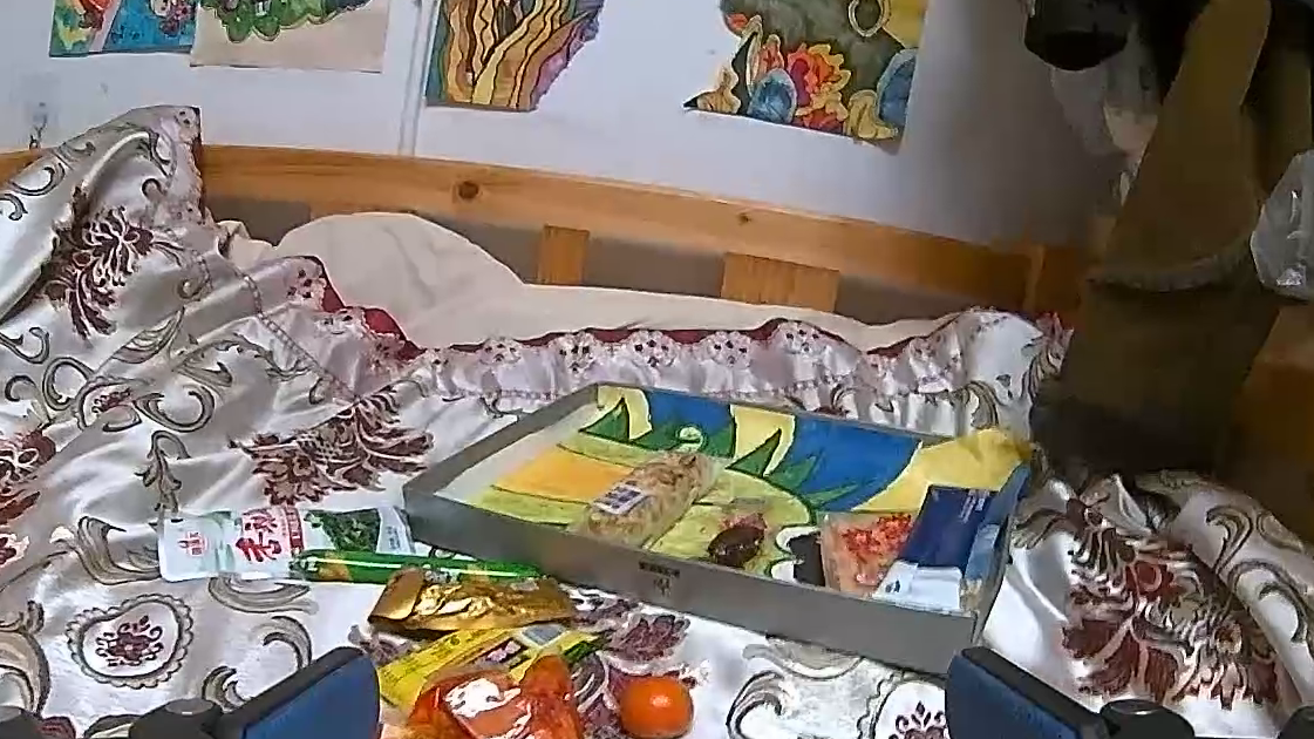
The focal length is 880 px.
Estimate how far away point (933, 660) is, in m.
0.413
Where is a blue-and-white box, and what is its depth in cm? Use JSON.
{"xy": [958, 528], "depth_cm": 48.9}
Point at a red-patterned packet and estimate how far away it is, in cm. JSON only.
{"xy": [864, 546], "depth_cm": 50.2}
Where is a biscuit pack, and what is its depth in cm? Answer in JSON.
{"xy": [647, 495], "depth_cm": 53.8}
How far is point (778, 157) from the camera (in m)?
0.917
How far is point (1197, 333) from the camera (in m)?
0.486
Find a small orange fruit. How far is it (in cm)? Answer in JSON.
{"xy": [655, 706], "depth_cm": 38.9}
